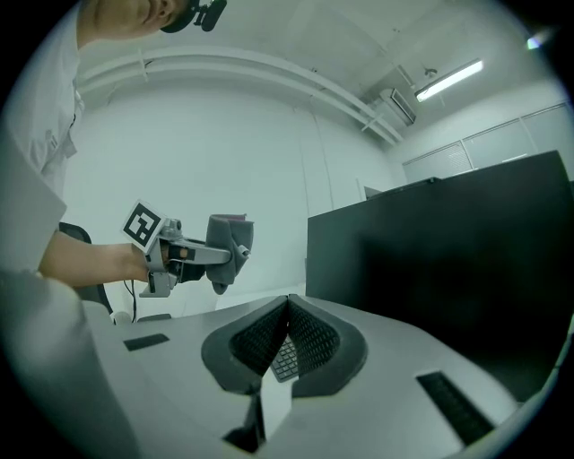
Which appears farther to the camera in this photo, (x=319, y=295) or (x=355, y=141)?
(x=355, y=141)

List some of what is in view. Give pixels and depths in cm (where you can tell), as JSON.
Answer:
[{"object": "monitor", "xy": [448, 270]}, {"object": "cloth", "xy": [231, 241], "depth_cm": 24.2}]

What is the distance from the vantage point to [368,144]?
6.461 ft

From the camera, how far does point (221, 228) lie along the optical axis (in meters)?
0.226

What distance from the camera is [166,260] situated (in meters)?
0.173

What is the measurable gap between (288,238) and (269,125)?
118.1 centimetres

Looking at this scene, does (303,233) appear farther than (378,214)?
Yes

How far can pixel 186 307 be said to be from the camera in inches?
29.47

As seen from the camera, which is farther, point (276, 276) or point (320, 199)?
point (320, 199)

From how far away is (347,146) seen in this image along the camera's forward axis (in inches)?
65.90

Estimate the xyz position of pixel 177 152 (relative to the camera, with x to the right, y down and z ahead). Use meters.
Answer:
(-0.897, -0.626, 0.834)

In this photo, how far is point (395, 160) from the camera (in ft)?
6.732

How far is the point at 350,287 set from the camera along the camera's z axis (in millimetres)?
254

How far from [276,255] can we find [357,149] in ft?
6.504

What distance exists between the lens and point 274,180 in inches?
45.49

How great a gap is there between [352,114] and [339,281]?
7.375ft

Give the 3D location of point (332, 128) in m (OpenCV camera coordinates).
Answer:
(0.636, -1.433, 1.609)

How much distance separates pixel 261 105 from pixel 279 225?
4.591 feet
